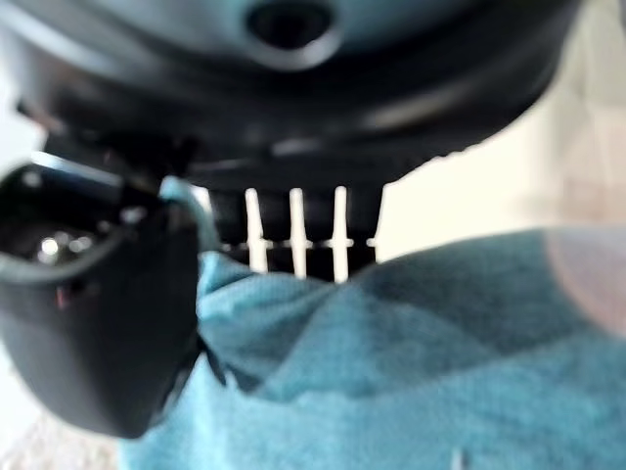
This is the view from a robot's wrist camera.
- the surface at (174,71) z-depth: 0.04 metres
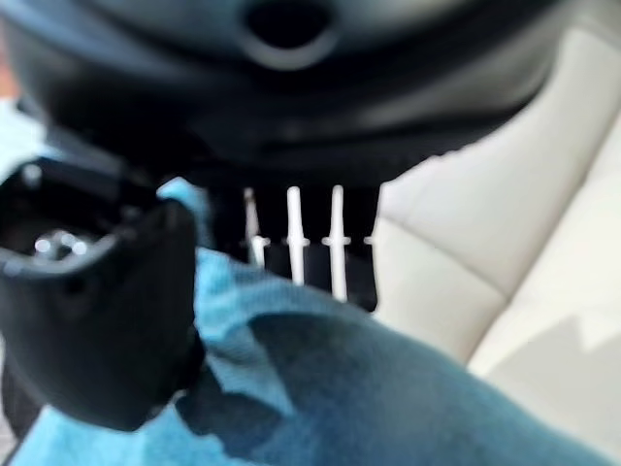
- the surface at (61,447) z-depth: 0.08 metres
